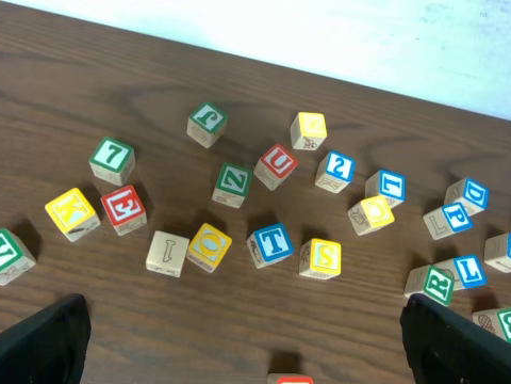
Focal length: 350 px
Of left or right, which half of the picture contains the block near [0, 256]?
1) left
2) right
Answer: 1
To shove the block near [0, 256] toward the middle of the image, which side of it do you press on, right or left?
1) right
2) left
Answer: 2
